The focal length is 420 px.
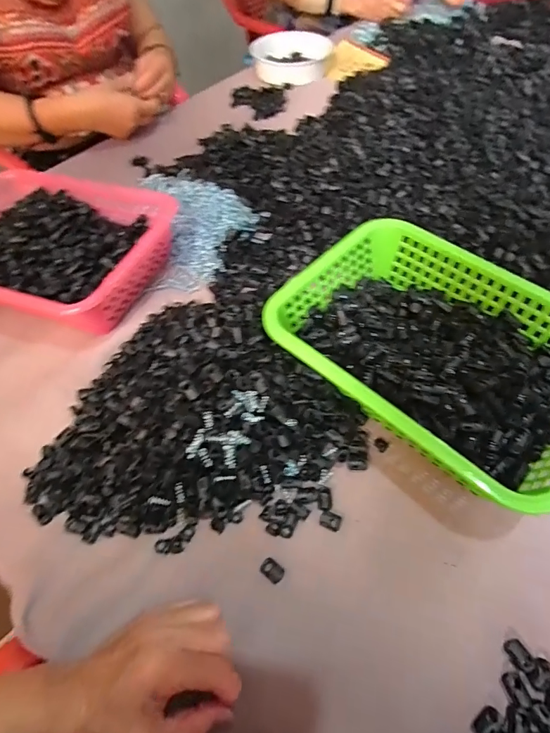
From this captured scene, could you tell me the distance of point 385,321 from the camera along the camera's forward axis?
453mm

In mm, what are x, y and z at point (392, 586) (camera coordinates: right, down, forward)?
(97, 182, 344)

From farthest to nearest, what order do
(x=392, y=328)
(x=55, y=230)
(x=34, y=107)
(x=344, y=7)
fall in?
(x=344, y=7)
(x=34, y=107)
(x=55, y=230)
(x=392, y=328)

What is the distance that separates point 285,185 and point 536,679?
0.603 m

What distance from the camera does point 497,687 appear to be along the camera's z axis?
303 millimetres

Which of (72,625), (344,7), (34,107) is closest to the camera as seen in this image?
(72,625)

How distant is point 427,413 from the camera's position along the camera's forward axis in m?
0.378

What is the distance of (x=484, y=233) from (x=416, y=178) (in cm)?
14.6

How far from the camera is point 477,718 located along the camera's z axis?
29.5 centimetres

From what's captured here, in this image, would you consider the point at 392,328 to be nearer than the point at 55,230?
Yes

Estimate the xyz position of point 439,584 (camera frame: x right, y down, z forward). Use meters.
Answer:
(0.137, 0.180, 0.344)

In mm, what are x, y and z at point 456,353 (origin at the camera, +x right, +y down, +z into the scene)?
(179, -13, 411)

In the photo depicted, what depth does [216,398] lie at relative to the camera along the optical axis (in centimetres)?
38.5

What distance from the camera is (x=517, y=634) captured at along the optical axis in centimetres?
32.2

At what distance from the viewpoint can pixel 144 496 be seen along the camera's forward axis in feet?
1.225

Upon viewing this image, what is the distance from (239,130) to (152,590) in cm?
73.8

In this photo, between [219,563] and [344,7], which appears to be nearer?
[219,563]

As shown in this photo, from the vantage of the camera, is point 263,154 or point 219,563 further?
point 263,154

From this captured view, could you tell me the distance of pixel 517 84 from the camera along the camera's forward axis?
28.30 inches

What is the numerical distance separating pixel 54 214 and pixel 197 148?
0.330m

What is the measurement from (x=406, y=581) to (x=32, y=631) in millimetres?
310

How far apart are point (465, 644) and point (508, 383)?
0.720ft

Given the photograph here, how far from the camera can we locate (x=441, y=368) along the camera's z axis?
396mm
